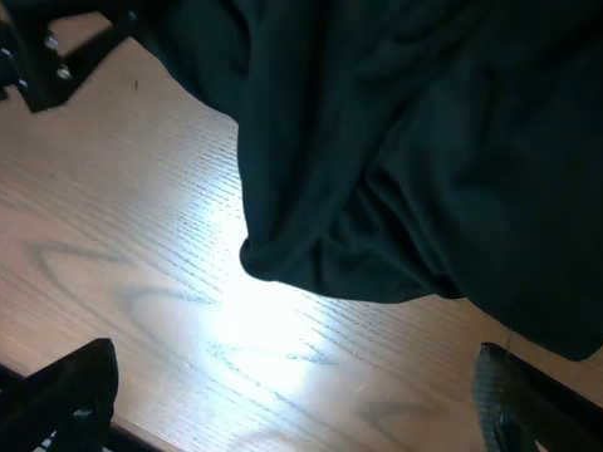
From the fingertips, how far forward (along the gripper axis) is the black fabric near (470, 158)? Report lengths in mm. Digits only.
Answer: 157
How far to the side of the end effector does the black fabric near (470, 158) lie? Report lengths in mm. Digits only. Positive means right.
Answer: +100
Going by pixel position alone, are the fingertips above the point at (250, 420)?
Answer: yes
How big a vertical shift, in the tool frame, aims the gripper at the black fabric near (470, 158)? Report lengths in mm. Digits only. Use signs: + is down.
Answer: -8
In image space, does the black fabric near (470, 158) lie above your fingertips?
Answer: yes
